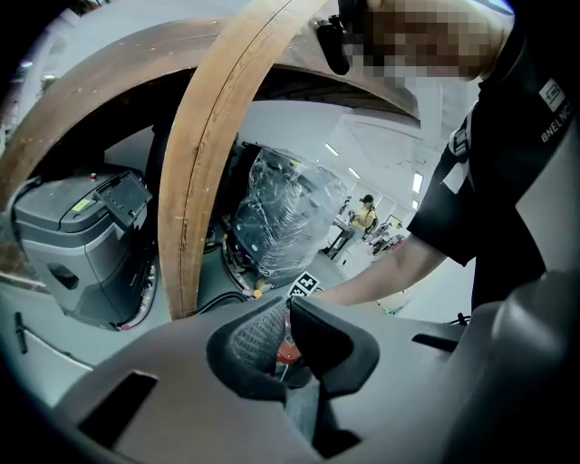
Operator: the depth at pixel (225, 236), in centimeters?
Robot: Maybe 140.0 cm.
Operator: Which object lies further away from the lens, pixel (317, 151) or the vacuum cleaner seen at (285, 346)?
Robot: It's pixel (317, 151).
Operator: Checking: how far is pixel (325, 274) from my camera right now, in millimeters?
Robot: Its depth is about 1959 mm.
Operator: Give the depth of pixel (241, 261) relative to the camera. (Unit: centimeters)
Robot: About 114.7 cm.
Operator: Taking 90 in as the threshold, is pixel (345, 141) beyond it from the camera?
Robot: yes
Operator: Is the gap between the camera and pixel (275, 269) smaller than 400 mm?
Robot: no
